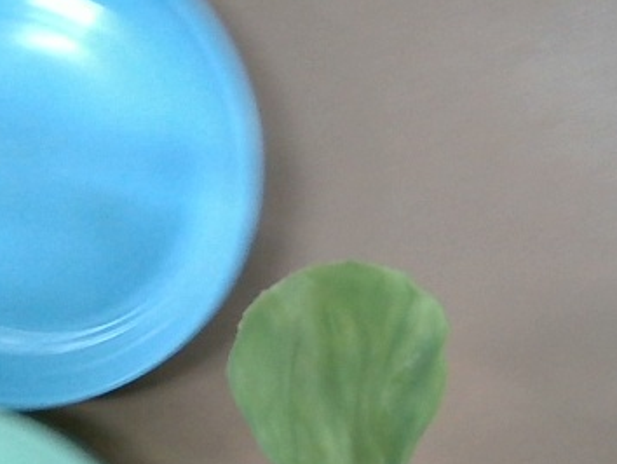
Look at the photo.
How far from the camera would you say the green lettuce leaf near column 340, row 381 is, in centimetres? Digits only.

12.6

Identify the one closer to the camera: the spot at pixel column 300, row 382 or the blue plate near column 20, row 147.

spot at pixel column 300, row 382

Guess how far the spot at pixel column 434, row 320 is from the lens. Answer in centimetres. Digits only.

13.4

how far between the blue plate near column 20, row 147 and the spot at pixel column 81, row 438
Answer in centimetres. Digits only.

13.0

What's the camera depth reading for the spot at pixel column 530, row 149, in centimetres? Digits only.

28.2

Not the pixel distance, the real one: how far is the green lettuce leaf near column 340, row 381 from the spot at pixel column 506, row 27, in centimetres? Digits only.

20.2

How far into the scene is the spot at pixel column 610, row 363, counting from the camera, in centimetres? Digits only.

29.5

